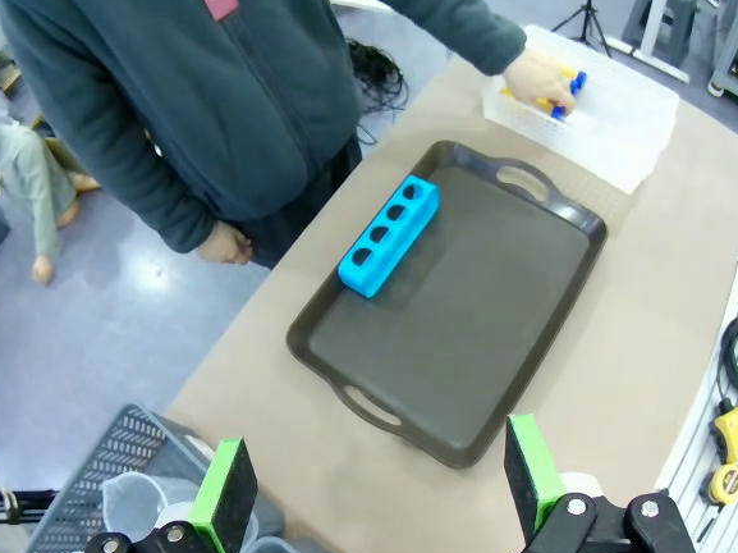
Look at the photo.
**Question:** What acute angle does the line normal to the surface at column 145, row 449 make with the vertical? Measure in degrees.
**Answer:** 88°

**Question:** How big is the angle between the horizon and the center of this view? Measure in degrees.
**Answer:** 64°

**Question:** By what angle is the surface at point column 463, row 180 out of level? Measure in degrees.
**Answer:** 1°

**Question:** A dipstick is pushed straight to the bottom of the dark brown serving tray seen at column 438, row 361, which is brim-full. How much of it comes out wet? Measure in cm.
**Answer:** 2.2 centimeters

